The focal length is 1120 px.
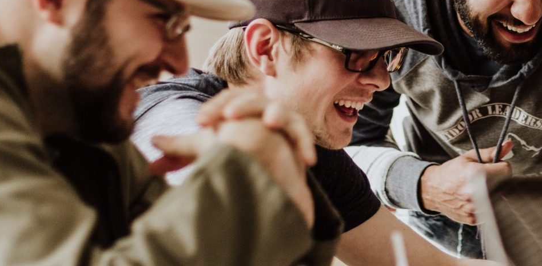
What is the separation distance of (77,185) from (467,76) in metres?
1.12

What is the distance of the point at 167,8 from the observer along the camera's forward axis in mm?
986

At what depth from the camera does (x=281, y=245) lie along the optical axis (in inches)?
34.7

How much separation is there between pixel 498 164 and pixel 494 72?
242mm

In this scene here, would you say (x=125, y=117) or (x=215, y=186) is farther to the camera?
(x=125, y=117)

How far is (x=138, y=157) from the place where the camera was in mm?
1183

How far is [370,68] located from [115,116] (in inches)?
27.4

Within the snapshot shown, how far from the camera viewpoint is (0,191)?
2.69 feet

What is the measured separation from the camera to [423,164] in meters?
1.99

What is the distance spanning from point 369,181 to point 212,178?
111cm

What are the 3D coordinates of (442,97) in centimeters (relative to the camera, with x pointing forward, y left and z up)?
(212, -33, 7)

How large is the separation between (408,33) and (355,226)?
28cm

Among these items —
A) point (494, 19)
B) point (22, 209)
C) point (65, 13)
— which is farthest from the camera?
point (494, 19)

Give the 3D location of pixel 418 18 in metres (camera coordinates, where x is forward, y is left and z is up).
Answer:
(2.03, -0.27, 0.21)

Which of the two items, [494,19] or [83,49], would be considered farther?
[494,19]

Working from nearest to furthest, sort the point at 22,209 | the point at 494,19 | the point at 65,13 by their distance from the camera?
the point at 22,209
the point at 65,13
the point at 494,19

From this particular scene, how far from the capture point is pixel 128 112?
103 centimetres

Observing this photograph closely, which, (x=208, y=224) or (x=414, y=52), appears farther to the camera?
(x=414, y=52)

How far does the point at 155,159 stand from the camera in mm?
1319

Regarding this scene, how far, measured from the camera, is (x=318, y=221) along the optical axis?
1.08m

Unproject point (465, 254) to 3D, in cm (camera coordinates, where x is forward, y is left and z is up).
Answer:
(230, -40, -25)

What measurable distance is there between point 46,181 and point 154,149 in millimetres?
559

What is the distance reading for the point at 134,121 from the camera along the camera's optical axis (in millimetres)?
1074
